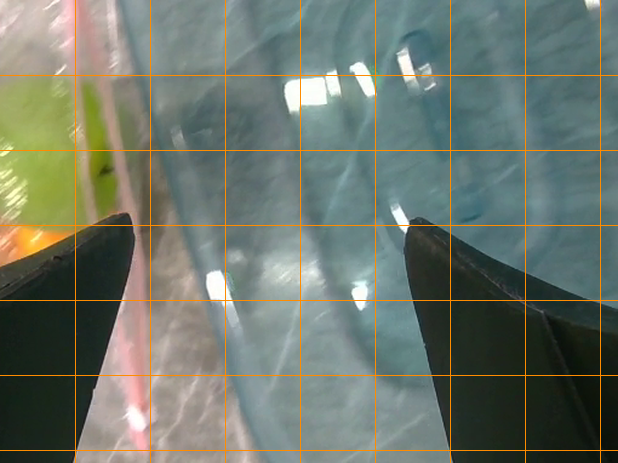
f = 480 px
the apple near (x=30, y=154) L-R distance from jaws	Left by 11.0 cm.
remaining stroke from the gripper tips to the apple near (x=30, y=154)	6.1 cm.
